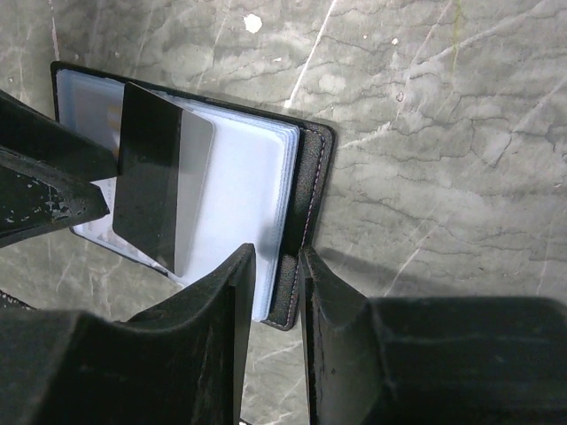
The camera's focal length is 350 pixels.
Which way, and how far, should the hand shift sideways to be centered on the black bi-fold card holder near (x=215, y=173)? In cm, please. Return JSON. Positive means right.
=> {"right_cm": -2.9}
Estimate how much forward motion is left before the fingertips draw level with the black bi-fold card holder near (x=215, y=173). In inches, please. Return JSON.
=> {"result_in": 1.0}
